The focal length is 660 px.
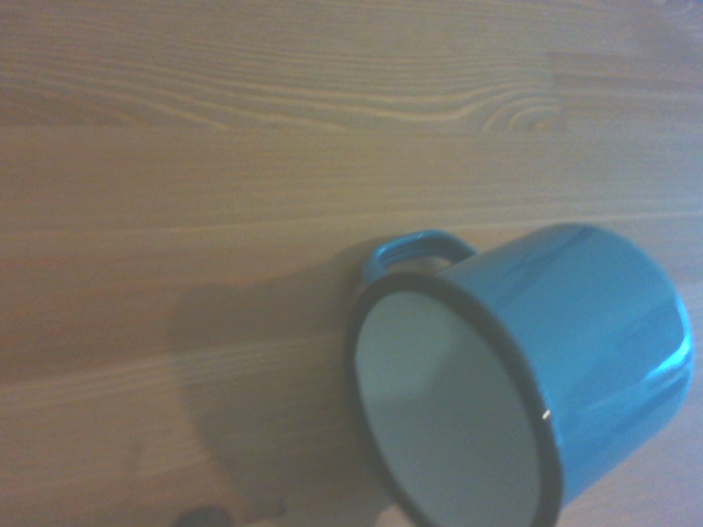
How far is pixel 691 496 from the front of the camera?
29.2 centimetres

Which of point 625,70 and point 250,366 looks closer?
point 250,366

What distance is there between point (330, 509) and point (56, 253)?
0.13 metres

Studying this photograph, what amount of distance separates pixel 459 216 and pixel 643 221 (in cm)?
10.7

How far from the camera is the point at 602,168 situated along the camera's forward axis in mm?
333

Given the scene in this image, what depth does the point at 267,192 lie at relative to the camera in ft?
0.85

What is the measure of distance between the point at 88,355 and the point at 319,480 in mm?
88

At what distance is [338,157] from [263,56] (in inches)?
2.06

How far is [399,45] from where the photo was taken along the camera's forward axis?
0.31 meters

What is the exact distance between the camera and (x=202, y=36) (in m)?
0.27

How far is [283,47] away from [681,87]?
0.770ft

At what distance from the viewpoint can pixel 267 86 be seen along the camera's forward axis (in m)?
0.27

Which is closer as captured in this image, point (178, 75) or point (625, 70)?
point (178, 75)

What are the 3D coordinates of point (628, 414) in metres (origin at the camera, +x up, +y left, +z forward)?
(-0.041, -0.081, 0.193)

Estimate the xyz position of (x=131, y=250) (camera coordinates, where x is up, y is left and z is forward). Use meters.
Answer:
(0.007, 0.075, 0.231)

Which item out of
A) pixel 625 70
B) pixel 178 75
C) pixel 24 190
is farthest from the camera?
pixel 625 70

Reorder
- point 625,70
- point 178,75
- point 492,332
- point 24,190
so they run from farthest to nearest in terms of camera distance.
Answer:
point 625,70
point 178,75
point 24,190
point 492,332

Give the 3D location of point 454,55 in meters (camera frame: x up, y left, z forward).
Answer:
(0.103, -0.050, 0.318)

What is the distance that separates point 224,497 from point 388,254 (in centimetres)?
10.7

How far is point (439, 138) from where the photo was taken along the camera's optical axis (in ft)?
0.98

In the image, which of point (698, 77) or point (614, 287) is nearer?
point (614, 287)

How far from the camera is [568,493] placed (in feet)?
0.62

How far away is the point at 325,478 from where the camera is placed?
0.762 feet
